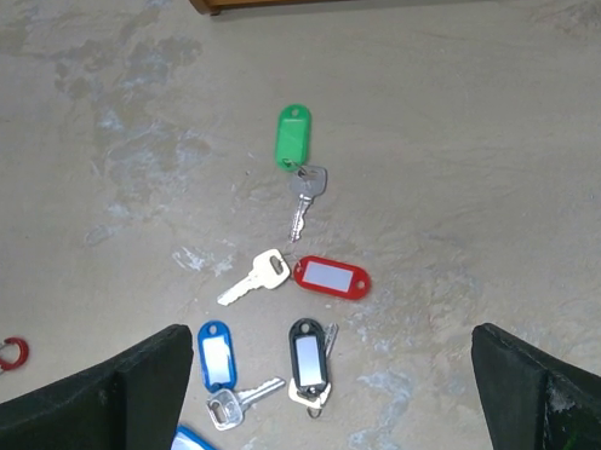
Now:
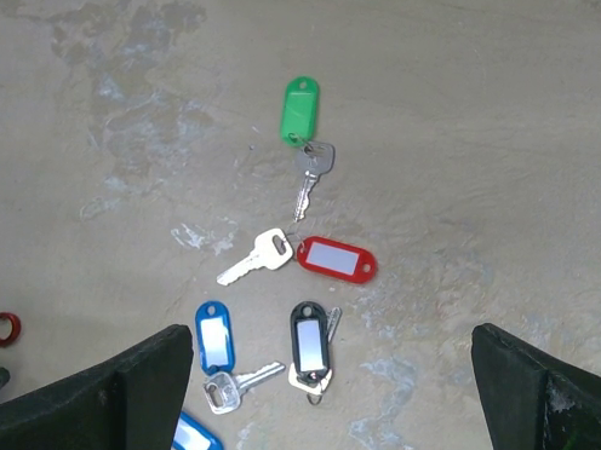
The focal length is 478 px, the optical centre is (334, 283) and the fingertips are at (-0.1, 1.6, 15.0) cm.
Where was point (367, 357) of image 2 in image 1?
[364, 370]
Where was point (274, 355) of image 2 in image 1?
[274, 371]
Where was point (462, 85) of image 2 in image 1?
[446, 108]
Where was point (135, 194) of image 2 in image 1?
[137, 220]
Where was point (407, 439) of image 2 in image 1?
[405, 449]
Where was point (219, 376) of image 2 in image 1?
[221, 393]
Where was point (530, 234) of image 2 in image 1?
[515, 247]
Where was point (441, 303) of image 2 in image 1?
[433, 316]
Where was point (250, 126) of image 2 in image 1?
[245, 152]
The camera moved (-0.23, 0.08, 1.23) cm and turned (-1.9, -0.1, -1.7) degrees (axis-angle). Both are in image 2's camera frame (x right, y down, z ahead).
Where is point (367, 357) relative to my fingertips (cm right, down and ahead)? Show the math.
Same point in image 1: (364, 370)
Lens distortion: small
With the camera's turn undone = (364, 370) rotated by (1.9, 0.1, 1.7) degrees = (362, 355)
Disparity in x = 362 - 367 = -5 px, too small to triangulate
Depth by eye ≈ 28.2 cm
Right of the camera = (x - centre x) · depth / focal length = (367 - 334) · 28.2 / 478 = 1.9 cm
Down from the camera = (y - centre y) · depth / focal length = (357 - 283) · 28.2 / 478 = 4.4 cm
Offset = (right, down, depth) - fingertips = (1.9, 4.4, 28.2) - (-0.1, 1.6, 15.0) = (2.0, 2.8, 13.2) cm
Between the fingers? no
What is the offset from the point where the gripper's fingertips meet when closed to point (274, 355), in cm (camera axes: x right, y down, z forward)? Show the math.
Same point in image 1: (274, 371)
Lens distortion: small
With the camera's turn undone = (274, 371) rotated by (1.9, 0.1, 1.7) degrees = (273, 353)
Disparity in y = 353 - 355 = -2 px, too small to triangulate
Depth by eye ≈ 29.3 cm
Right of the camera = (x - centre x) · depth / focal length = (274 - 334) · 29.3 / 478 = -3.7 cm
Down from the camera = (y - centre y) · depth / focal length = (355 - 283) · 29.3 / 478 = 4.4 cm
Offset = (right, down, depth) - fingertips = (-3.7, 4.4, 29.3) - (-0.1, 1.6, 15.0) = (-3.6, 2.8, 14.3) cm
Between the fingers? no
